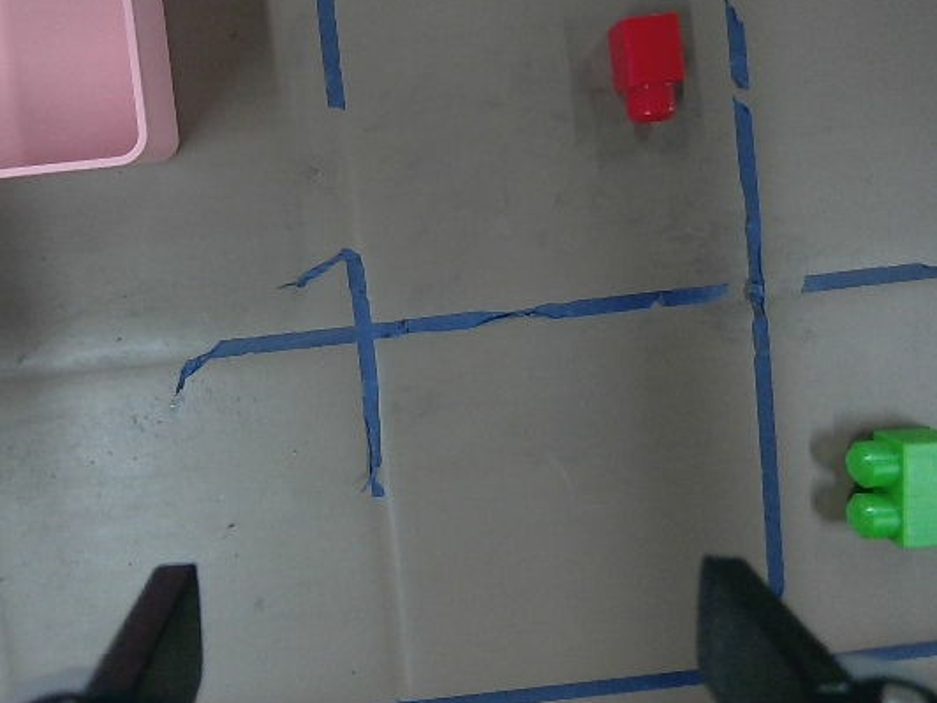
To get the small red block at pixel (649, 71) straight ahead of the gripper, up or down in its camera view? Up.
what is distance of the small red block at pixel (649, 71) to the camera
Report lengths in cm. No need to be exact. ~45 cm.
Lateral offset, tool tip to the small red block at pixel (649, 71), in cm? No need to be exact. 13 cm to the right.
